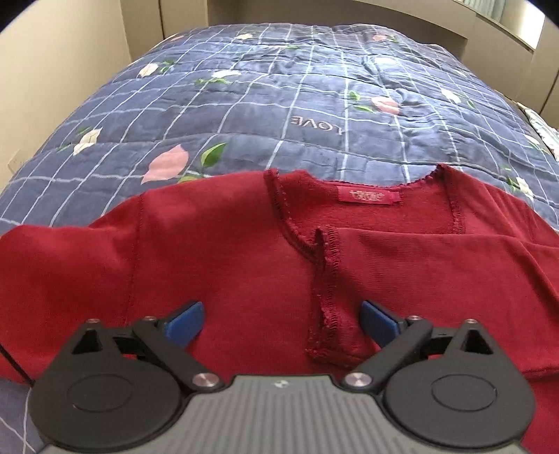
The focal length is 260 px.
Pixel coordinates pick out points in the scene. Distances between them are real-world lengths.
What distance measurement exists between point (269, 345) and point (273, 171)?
12.4 cm

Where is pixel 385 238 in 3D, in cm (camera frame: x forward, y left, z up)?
(17.0, -7.1, 0.3)

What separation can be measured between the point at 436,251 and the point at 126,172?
0.929 ft

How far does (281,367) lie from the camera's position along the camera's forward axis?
131mm

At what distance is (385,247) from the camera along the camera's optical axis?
167 mm

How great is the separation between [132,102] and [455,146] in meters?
0.453

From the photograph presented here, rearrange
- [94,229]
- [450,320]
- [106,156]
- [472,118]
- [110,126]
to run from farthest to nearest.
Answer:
[472,118]
[110,126]
[106,156]
[94,229]
[450,320]

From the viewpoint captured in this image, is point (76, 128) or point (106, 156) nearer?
point (106, 156)

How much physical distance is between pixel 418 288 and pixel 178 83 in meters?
0.423

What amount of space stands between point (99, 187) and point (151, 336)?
206mm

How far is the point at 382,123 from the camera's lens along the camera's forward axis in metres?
0.287

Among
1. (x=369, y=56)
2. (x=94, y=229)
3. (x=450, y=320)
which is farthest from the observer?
(x=369, y=56)

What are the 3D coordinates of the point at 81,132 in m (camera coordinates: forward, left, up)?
(0.269, 0.294, 0.160)

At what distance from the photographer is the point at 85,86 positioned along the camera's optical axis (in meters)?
0.858

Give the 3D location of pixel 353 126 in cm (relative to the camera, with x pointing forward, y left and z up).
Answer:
(27.9, -8.4, 13.7)

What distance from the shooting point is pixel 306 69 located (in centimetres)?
38.0

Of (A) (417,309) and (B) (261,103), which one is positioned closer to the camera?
(A) (417,309)

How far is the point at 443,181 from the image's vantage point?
0.213 metres

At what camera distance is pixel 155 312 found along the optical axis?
138mm

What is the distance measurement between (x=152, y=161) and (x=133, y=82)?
29.6cm

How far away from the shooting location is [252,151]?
0.766 ft

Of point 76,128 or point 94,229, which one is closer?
point 94,229

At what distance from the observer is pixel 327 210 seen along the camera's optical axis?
0.193 metres
